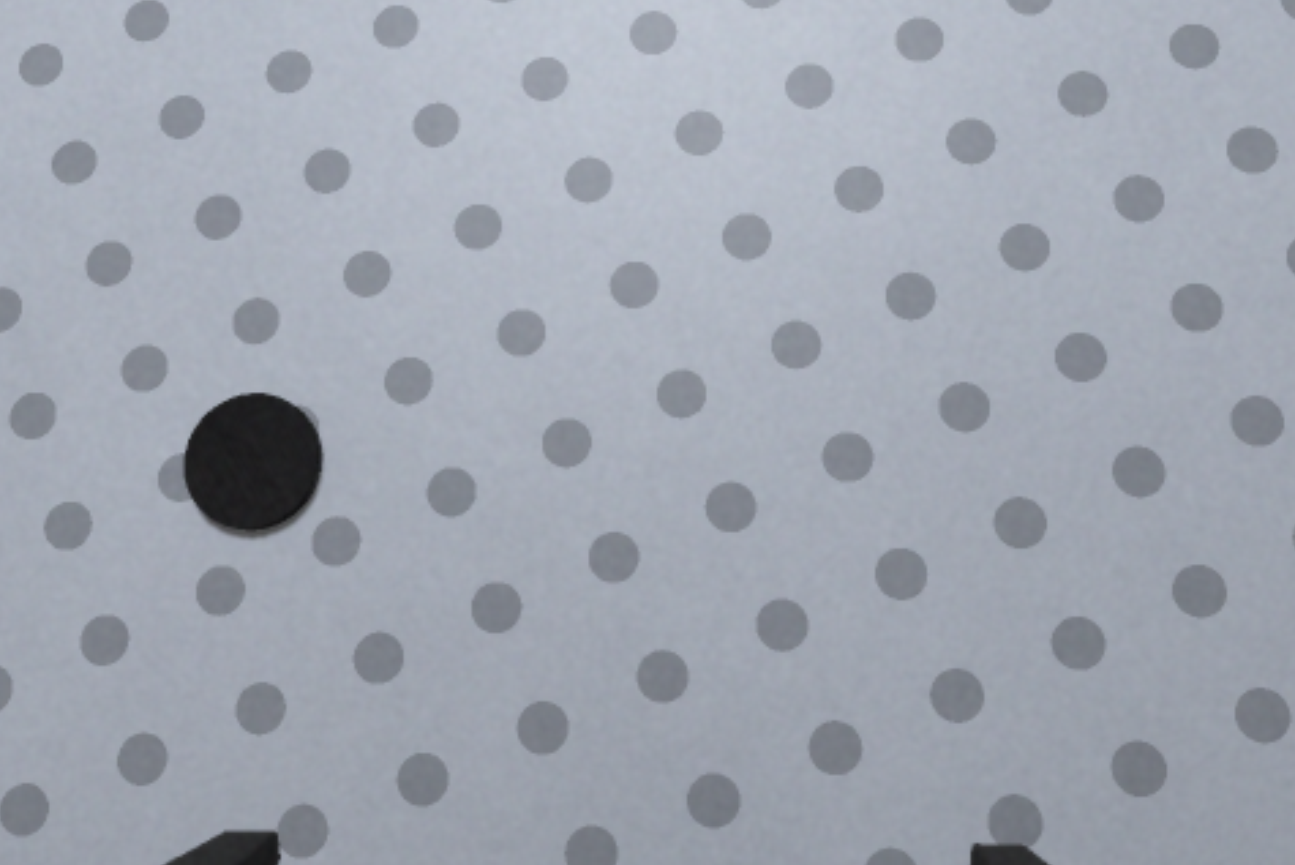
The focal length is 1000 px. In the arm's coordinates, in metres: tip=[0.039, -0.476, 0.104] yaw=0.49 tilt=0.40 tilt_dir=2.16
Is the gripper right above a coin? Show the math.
Coin: pixel (252, 462)
Where the gripper would land: (666, 789)
Error right in the picture ~ -0.077 m
Error up in the picture ~ 0.057 m
Picture right, in the arm's axes = (cos(yaw), sin(yaw)) = (cos(0.49), sin(0.49)) = (0.882, 0.471)
Picture up, in the arm's axes = (-sin(yaw), cos(yaw)) = (-0.471, 0.882)
Move = error right * picture right + error up * picture up = -0.077 * (0.882, 0.471) + 0.057 * (-0.471, 0.882) = (-0.095, 0.014) m
Goal = tip + move = (0.039, -0.476) + (-0.095, 0.014) = (-0.056, -0.462) m
Length of the move = sqrt((-0.095)**2 + 0.014**2) = 0.096 m
Lined up (within 0.02 m)? 0.096 >= 0.02, so no
